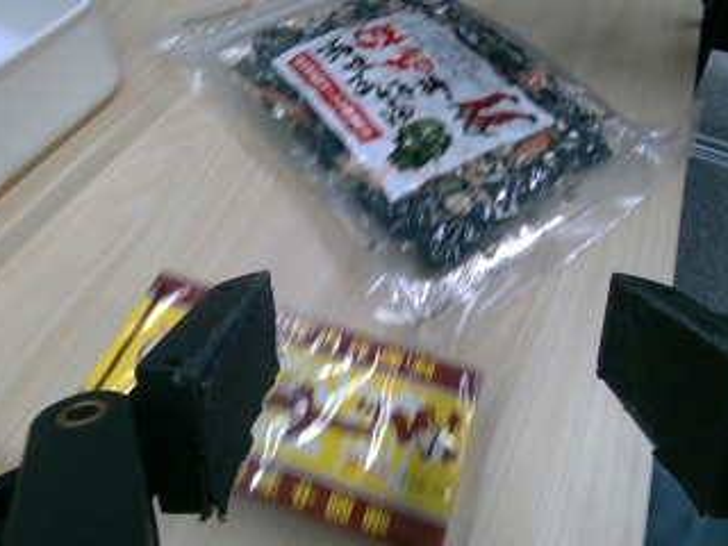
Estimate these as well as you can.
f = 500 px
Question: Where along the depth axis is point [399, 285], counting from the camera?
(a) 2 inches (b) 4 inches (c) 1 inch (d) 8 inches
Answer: d

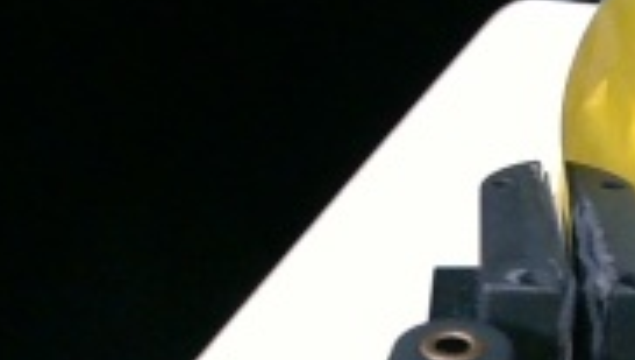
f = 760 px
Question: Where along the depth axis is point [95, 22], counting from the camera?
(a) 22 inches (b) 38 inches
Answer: b

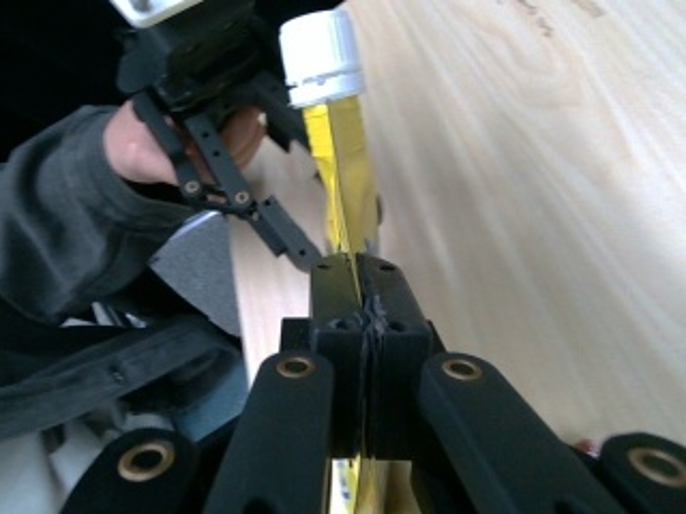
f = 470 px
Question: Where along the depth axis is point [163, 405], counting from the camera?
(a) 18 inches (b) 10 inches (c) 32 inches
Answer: a

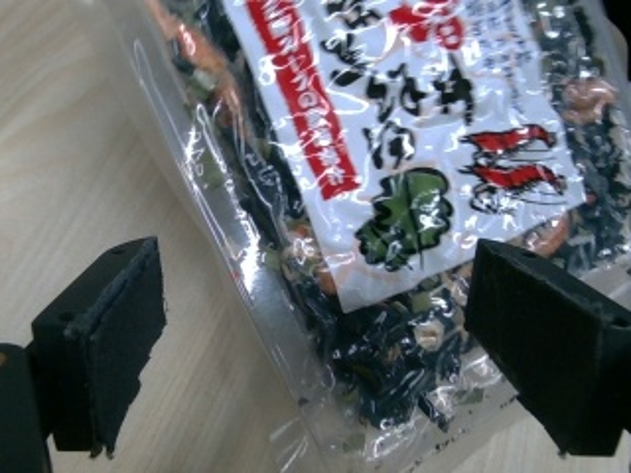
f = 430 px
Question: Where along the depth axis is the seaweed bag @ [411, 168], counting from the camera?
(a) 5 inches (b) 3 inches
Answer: a

